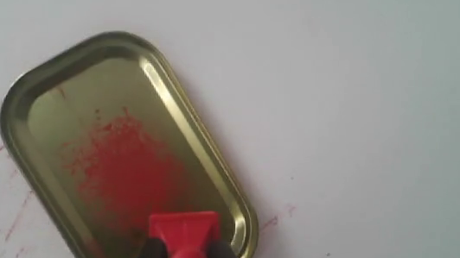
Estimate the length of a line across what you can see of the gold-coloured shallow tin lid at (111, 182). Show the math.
Real size ≈ 8.6 cm
Opposite edges: (52, 217), (204, 128)
Apparent size = √((204 − 52)² + (217 − 128)²) = 176 px
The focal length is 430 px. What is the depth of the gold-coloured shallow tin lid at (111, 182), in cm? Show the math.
Distance = focal length × real size / apparent size = 430 × 8.6 / 176 = 21.0 cm
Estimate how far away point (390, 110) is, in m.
0.227
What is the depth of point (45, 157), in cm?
20.8
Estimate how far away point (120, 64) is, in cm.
21.4
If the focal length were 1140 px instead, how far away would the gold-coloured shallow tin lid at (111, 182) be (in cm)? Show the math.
Distance = focal length × real size / apparent size = 1140 × 8.6 / 176 = 55.7 cm
